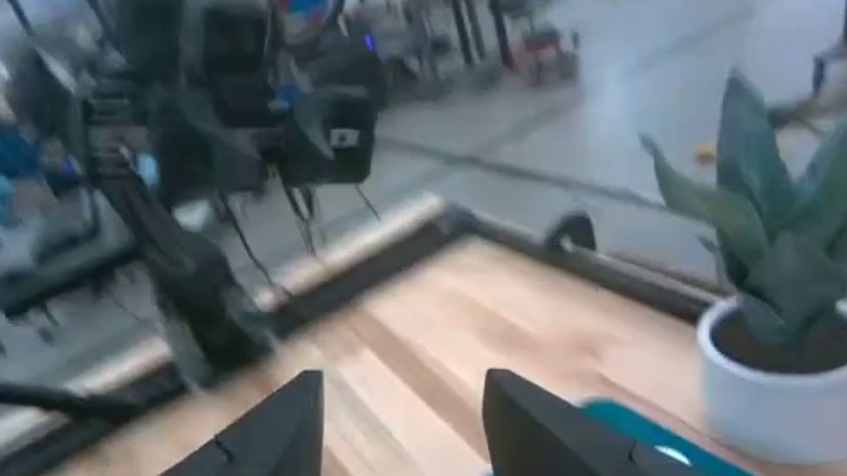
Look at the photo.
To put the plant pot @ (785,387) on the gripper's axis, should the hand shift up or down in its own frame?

down

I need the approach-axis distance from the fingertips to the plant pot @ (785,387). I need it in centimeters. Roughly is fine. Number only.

20

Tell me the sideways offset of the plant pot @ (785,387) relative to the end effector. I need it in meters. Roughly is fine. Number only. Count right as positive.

0.25

